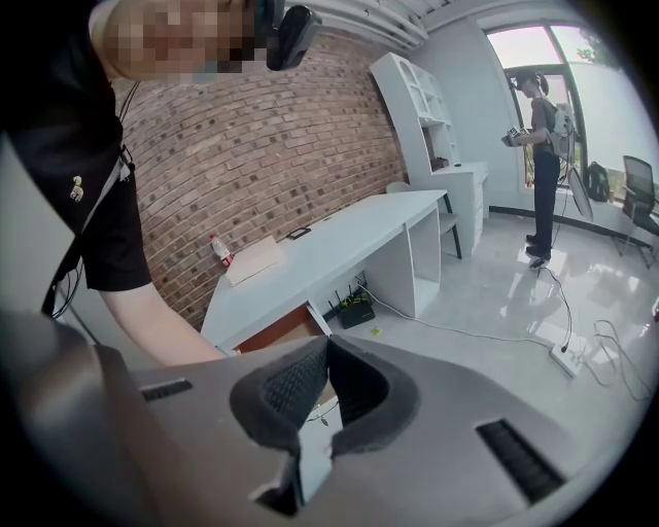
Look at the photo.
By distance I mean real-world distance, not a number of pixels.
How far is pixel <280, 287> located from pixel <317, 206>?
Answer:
72.3 centimeters.
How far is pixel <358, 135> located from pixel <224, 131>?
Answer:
95.3 centimeters.
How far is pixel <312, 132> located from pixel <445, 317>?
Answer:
150.7 centimeters.
